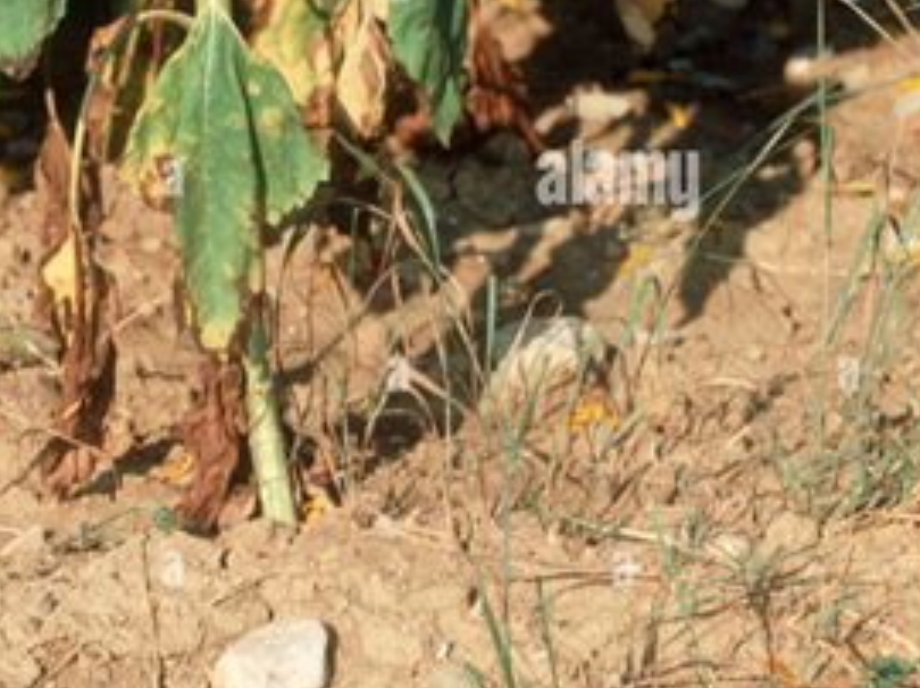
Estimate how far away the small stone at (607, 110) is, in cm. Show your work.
Opposite edges: (570, 108), (644, 108)
Physical size ≈ 10.4 cm
Apparent size = 644 - 570 = 74 px
Focal length ≈ 3940 px
Distance from the camera = focal length * physical size / apparent size = 3940 * 10.4 / 74 = 553.7 cm
